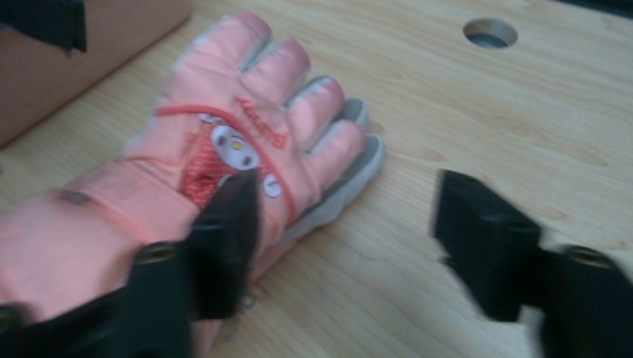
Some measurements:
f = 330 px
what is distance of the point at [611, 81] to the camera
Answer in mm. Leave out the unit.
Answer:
268
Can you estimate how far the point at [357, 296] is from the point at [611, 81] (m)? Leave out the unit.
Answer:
0.279
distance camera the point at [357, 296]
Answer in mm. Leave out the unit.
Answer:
189
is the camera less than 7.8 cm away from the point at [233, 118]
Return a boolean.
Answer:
False
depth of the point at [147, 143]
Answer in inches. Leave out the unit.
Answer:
5.7
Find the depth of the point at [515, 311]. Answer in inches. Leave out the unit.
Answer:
2.7
